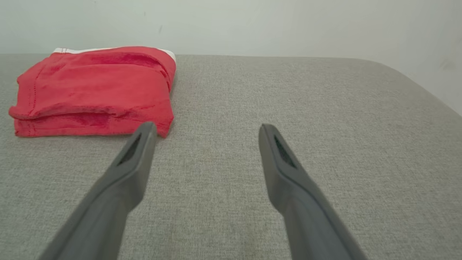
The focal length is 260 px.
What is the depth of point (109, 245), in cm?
6.5
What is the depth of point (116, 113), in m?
0.23
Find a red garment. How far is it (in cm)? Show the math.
Position in the image: (93, 92)
Endpoints: (18, 91), (169, 91)
Span in pixels = 169 − 18 = 151 px
Real span ≈ 14.5 cm
Depth = focal length × real span / span in pixels = 260 × 14.5 / 151 = 25.0 cm
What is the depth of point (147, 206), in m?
0.19
